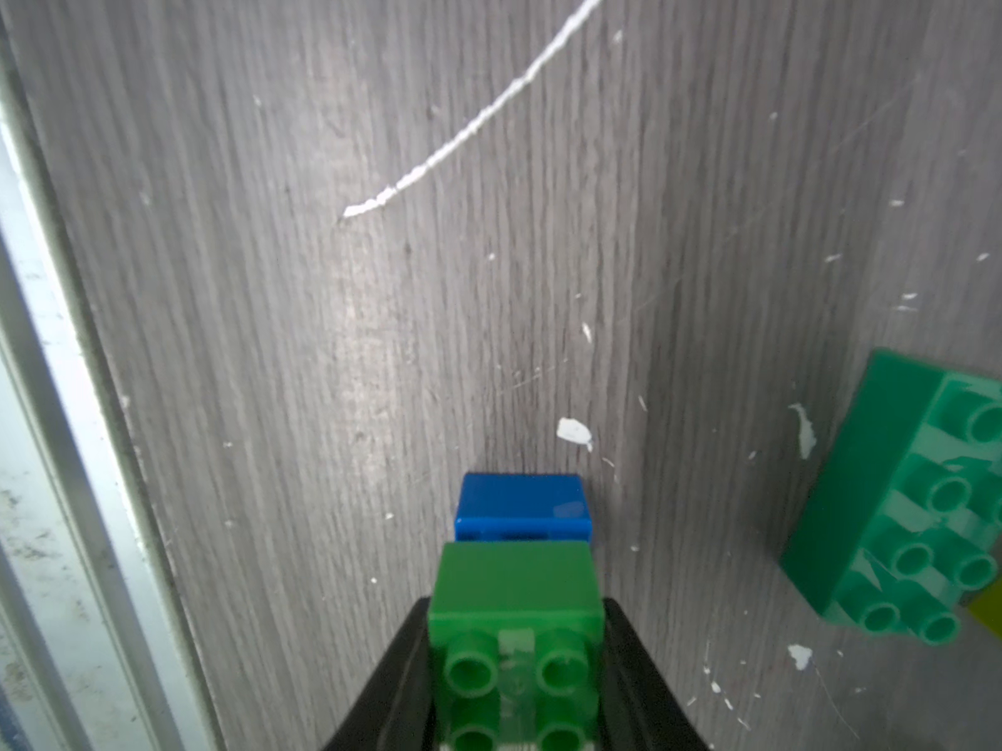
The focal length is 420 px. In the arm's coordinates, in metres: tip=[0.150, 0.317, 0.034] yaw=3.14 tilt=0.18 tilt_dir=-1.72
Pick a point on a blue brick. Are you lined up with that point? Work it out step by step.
Blue brick: pixel (511, 507)
Where the gripper would land: (529, 619)
Gap right in the picture ≈ -0.004 m
Gap up in the picture ≈ 0.021 m
Picture right, in the arm's axes = (cos(yaw), sin(yaw)) = (cos(3.14), sin(3.14)) = (-1.000, 0.002)
Picture up, in the arm's axes = (-sin(yaw), cos(yaw)) = (-0.002, -1.000)
Move = gap right * picture right + gap up * picture up = -0.004 * (-1.000, 0.002) + 0.021 * (-0.002, -1.000) = (0.004, -0.021) m
Target = tip + move = (0.150, 0.317) + (0.004, -0.021) = (0.154, 0.296) m
Distance to move = sqrt(0.004^2 + (-0.021)^2) = 0.021 m
Lined up (within 0.02 m)? 0.021 >= 0.02, so no
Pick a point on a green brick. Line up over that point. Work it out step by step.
Green brick: pixel (945, 442)
Where the gripper would land: (529, 619)
Gap right in the picture ≈ 0.090 m
Gap up in the picture ≈ 0.037 m
Picture right, in the arm's axes = (cos(yaw), sin(yaw)) = (cos(3.14), sin(3.14)) = (-1.000, 0.002)
Picture up, in the arm's axes = (-sin(yaw), cos(yaw)) = (-0.002, -1.000)
Move = gap right * picture right + gap up * picture up = 0.090 * (-1.000, 0.002) + 0.037 * (-0.002, -1.000) = (-0.090, -0.037) m
Target = tip + move = (0.150, 0.317) + (-0.090, -0.037) = (0.060, 0.280) m
Distance to move = sqrt((-0.090)^2 + (-0.037)^2) = 0.097 m
Already lined up (within 0.02 m)? 0.097 >= 0.02, so no
